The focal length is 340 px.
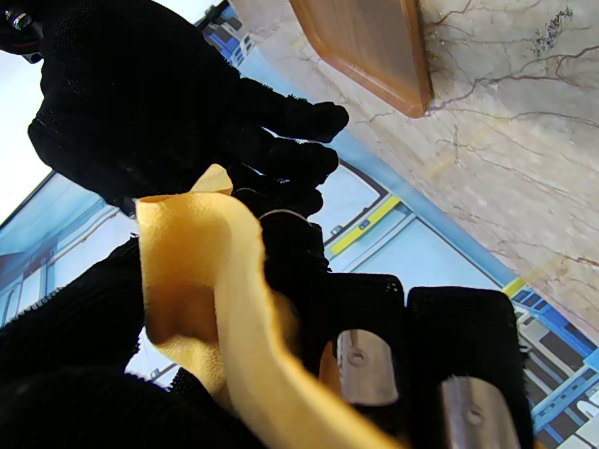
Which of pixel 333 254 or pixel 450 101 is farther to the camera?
pixel 333 254

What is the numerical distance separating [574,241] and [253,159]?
0.274 metres

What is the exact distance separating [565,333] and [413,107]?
0.324 metres

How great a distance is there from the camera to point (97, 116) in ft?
0.517

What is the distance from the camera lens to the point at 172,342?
106mm

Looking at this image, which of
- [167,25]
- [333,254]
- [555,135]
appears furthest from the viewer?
[333,254]

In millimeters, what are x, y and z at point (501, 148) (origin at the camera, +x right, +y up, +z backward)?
(164, 61, -286)

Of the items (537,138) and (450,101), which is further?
(450,101)

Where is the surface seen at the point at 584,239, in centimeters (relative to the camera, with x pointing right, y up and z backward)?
(22.1, -1.2, -27.4)

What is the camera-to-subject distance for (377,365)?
8.4 cm

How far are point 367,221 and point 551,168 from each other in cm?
33.1

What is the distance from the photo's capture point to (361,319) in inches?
3.66

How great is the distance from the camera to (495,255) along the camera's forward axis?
1.527 ft

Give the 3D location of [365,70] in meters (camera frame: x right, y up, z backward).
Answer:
(0.072, 0.169, -0.385)

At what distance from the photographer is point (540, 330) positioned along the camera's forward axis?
1.372 feet

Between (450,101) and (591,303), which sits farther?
(591,303)

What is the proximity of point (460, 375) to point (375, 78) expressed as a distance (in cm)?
35.1

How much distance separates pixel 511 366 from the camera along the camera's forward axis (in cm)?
8.5

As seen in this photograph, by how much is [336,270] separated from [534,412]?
0.296 meters

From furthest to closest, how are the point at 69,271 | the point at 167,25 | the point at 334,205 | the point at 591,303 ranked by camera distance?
1. the point at 69,271
2. the point at 334,205
3. the point at 591,303
4. the point at 167,25

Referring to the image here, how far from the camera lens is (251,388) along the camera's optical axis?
8.6cm

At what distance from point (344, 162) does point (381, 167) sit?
0.261ft

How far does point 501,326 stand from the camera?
0.091 meters
